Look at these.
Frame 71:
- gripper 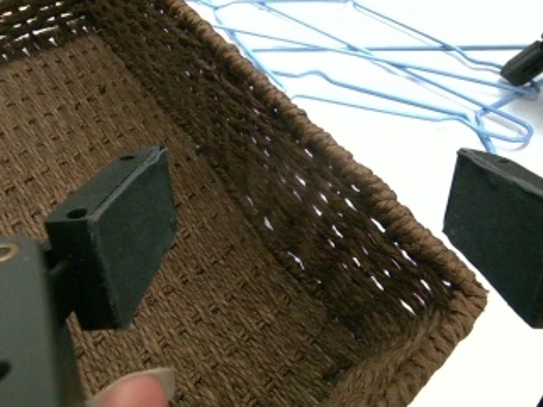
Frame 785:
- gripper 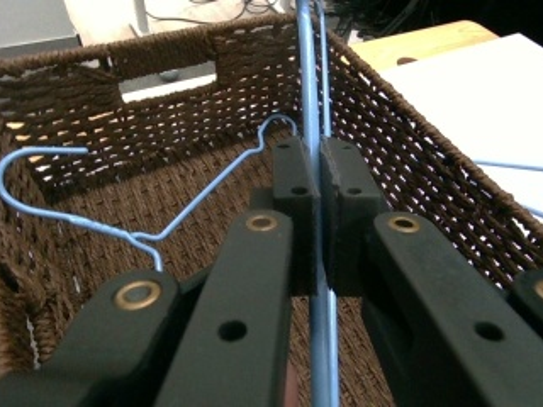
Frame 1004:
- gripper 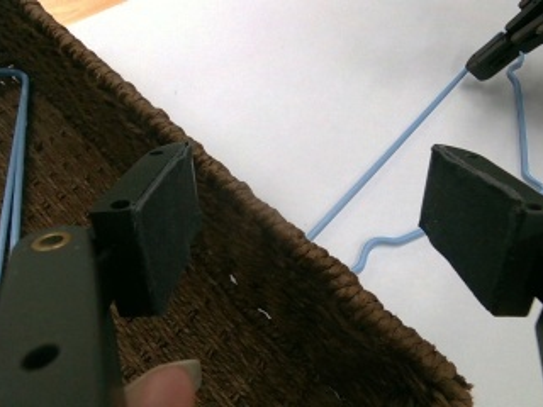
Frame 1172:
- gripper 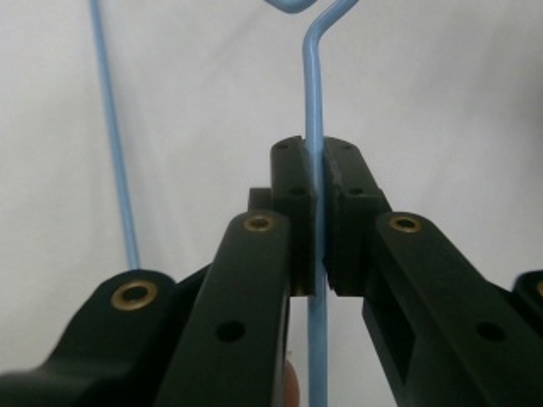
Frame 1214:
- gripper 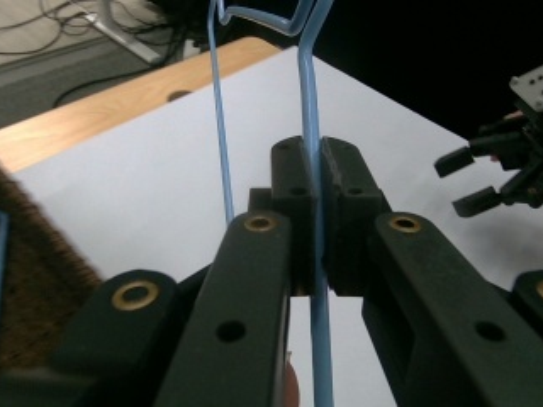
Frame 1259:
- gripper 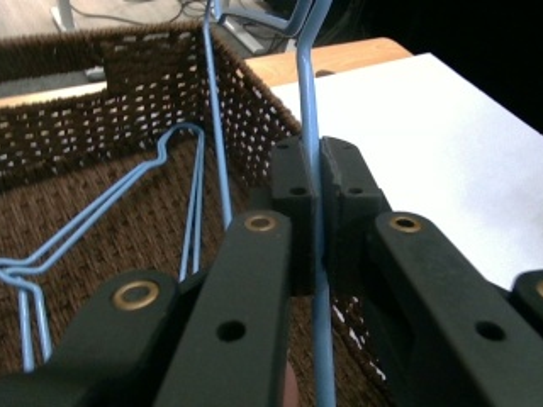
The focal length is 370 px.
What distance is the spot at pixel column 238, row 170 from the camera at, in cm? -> 36.2 cm
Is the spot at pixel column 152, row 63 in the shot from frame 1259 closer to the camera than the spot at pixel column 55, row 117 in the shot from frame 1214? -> Yes
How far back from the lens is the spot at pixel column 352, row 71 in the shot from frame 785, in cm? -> 29.6 cm
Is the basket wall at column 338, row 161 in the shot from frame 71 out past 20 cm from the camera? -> No
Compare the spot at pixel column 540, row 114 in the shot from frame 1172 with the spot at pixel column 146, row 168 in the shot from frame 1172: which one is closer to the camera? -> The spot at pixel column 146, row 168 in the shot from frame 1172
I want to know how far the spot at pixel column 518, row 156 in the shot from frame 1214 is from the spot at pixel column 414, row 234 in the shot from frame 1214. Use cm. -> 35.9 cm
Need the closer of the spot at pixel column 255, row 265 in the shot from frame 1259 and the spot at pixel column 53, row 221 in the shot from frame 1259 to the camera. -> The spot at pixel column 255, row 265 in the shot from frame 1259
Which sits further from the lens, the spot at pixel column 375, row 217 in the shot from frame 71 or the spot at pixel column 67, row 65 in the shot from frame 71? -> The spot at pixel column 67, row 65 in the shot from frame 71
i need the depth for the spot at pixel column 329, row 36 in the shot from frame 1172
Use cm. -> 23.3 cm
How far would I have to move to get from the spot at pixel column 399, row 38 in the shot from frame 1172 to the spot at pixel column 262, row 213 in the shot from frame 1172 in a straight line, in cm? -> 21.3 cm
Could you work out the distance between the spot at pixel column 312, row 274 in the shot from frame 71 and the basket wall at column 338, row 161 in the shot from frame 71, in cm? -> 9.9 cm
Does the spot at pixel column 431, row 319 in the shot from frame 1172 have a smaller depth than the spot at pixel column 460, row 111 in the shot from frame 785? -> Yes
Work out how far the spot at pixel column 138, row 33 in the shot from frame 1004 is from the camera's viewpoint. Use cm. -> 37.2 cm
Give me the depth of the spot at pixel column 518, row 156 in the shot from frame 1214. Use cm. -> 35.5 cm
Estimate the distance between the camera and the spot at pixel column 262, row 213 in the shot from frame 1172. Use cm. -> 8.3 cm
